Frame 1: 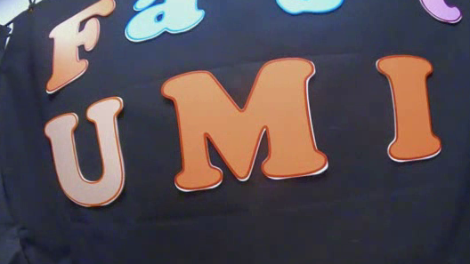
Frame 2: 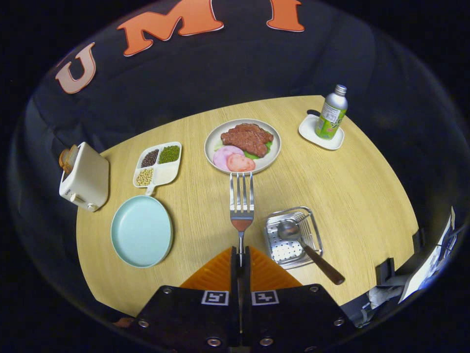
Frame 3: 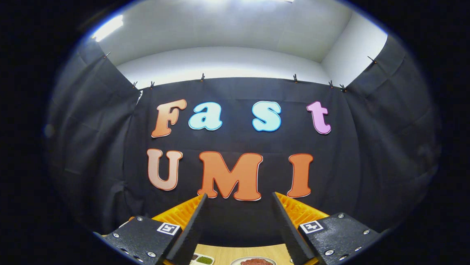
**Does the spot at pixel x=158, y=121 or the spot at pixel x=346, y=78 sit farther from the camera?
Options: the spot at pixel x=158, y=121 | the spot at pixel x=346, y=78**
the spot at pixel x=346, y=78

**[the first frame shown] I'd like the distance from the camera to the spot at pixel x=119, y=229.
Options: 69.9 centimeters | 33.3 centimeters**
69.9 centimeters

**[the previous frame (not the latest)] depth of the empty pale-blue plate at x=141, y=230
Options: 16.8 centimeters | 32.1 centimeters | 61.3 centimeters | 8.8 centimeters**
32.1 centimeters

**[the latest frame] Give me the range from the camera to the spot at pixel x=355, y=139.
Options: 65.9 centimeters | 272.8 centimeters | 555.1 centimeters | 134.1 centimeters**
65.9 centimeters

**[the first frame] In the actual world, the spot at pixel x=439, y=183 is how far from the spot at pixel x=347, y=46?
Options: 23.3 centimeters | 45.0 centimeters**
45.0 centimeters

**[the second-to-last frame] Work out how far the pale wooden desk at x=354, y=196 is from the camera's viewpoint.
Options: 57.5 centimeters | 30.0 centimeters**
30.0 centimeters

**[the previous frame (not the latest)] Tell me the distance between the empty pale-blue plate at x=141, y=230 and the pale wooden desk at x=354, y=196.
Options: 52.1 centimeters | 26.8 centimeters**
52.1 centimeters

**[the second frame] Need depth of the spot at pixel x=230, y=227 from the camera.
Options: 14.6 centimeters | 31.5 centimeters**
31.5 centimeters

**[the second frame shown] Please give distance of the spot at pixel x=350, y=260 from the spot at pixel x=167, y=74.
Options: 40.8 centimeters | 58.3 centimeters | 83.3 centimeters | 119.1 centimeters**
83.3 centimeters

